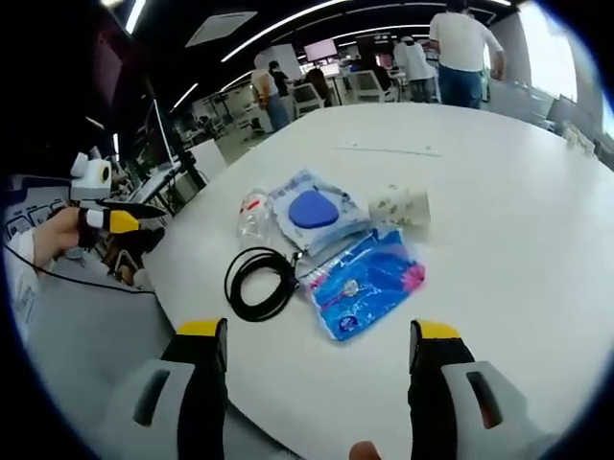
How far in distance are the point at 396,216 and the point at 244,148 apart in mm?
4244

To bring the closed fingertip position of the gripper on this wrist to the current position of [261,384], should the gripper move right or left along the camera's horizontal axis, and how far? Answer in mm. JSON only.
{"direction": "left", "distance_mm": 73}

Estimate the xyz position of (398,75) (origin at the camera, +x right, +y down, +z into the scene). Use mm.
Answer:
(1198, -2296, 2077)

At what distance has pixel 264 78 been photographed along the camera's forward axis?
2.075 m

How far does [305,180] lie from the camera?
41.7cm

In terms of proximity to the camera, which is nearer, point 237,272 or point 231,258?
point 237,272

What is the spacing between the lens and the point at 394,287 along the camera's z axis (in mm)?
212

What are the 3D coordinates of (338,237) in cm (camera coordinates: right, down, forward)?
(3.2, 0.5, 28.5)

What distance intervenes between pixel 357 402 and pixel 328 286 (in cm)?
12.9

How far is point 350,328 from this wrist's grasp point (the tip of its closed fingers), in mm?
84

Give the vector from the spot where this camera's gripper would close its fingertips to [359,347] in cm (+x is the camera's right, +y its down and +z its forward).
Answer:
(3.4, 6.4, 5.7)

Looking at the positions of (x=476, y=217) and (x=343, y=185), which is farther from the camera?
(x=343, y=185)

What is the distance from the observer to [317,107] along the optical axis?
2.513 metres

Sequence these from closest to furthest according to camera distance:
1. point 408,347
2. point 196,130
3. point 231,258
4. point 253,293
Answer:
point 408,347
point 253,293
point 231,258
point 196,130

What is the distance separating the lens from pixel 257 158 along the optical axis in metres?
0.691

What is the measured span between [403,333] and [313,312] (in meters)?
0.108

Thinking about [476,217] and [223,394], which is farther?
[476,217]

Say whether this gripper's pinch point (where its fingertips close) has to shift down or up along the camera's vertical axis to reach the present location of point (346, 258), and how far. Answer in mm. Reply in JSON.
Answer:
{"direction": "up", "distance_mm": 23}

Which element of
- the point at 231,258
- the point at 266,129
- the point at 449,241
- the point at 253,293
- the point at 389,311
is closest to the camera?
the point at 389,311

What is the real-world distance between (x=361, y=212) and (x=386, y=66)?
9.682ft

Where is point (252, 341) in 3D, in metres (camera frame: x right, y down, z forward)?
(-0.080, 0.137, 0.221)

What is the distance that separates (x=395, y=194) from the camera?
0.244m

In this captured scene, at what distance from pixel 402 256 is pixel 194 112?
6094 mm

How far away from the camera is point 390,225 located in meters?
0.257

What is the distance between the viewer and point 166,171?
51.5 cm

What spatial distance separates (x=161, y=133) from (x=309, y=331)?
67.8 centimetres

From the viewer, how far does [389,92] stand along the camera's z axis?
2082 mm
